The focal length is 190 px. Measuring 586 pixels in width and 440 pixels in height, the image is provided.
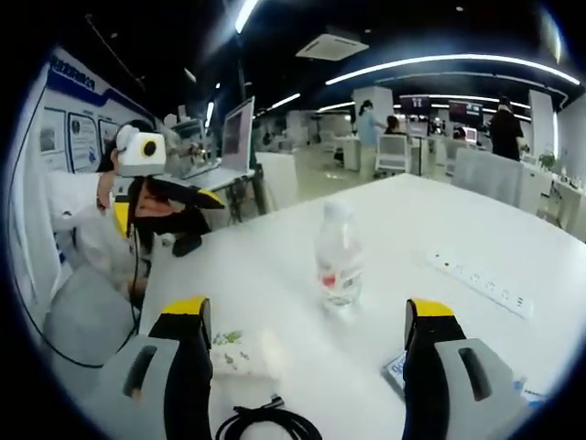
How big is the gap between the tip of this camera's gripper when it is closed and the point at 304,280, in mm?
226

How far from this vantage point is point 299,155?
4.787 meters

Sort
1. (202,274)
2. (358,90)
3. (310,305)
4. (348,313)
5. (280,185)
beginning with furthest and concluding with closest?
1. (358,90)
2. (280,185)
3. (202,274)
4. (310,305)
5. (348,313)

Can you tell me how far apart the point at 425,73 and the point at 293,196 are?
4.576 meters

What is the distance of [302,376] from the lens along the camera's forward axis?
0.175m

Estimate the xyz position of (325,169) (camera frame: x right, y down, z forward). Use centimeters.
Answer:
(52.6, -109.0, 467.8)

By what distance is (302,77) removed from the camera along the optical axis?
406.3cm

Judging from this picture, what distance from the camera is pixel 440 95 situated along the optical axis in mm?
3258

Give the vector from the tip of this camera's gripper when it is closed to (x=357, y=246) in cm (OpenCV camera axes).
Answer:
(5.1, -1.7, 9.2)

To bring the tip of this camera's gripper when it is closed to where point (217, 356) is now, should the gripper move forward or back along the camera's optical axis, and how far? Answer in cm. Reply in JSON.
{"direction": "forward", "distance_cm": 3.1}

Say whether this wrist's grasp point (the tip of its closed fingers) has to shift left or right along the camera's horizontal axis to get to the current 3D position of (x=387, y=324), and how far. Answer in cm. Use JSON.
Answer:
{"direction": "right", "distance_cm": 10.9}

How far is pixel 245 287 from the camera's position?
13.31 inches

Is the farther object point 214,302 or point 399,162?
point 399,162

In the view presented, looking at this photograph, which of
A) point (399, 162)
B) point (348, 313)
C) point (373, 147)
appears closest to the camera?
point (348, 313)

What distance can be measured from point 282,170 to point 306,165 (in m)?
2.816

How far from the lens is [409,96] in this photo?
2.530 metres

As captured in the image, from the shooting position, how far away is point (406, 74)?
11.572 ft

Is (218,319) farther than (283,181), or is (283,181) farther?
(283,181)

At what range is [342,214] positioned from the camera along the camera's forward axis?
0.671 feet

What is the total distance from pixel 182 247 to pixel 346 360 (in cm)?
49.0

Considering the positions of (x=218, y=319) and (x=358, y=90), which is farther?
(x=358, y=90)

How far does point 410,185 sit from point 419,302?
819 mm

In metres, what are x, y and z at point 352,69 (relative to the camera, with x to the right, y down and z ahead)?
(1.147, -3.389, 3.532)

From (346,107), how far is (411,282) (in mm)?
5378

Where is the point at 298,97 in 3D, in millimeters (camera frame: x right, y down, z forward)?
(-135, -3015, 4416)

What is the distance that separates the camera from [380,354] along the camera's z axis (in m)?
0.187

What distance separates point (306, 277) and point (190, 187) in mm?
255
